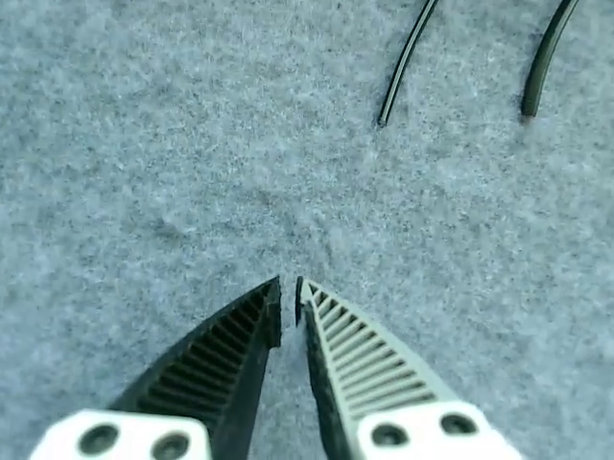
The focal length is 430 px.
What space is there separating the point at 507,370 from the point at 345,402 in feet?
0.281

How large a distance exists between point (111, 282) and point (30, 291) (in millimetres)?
27

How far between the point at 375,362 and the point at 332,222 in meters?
0.068

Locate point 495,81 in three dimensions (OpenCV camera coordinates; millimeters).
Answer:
(71, -57, 164)

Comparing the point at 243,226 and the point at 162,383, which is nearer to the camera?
the point at 162,383

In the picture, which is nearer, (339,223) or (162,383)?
(162,383)

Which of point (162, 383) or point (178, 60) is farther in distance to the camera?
point (178, 60)

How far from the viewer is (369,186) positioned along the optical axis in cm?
15.5

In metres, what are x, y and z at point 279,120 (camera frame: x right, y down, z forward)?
(-0.010, -0.041, 0.159)

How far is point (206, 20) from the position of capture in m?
0.166

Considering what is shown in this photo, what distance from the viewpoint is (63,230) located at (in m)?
0.149

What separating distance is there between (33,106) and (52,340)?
84mm

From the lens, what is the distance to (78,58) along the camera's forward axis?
0.528ft

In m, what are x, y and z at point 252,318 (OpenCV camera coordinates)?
(-0.015, 0.023, 0.115)

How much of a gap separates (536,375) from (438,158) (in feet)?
0.264

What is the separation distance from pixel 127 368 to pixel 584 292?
156mm

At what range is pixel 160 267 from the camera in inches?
5.79

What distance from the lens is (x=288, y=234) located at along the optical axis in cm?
15.1

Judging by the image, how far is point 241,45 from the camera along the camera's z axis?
0.540 feet

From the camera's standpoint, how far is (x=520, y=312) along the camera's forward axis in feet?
0.485

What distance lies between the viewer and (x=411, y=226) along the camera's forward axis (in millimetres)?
153
